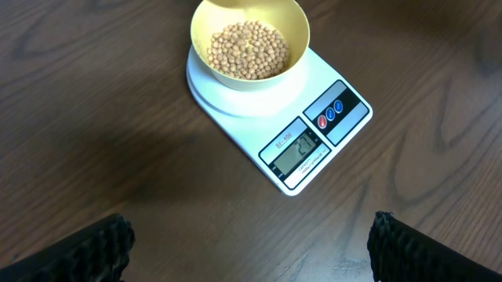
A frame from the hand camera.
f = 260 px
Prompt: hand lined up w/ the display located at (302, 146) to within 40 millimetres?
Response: no

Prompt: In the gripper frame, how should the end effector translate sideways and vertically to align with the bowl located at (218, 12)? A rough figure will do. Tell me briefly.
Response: It's 37 millimetres to the left and 76 millimetres up.

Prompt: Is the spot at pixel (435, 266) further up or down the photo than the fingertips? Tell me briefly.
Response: The spot at pixel (435, 266) is further down in the photo.

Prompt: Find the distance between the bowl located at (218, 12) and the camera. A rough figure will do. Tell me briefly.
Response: Maybe 275 millimetres.

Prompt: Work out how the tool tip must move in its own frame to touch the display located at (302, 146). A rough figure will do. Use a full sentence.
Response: You'd move 56 millimetres to the right, 59 millimetres down and 185 millimetres forward.

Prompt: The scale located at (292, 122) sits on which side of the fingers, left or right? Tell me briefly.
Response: I'm going with right.

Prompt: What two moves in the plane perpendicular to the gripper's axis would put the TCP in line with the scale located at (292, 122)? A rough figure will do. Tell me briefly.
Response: Shift 46 millimetres to the right and 37 millimetres down.

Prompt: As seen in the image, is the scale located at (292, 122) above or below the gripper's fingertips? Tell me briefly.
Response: The scale located at (292, 122) appears above the gripper's fingertips in the image.

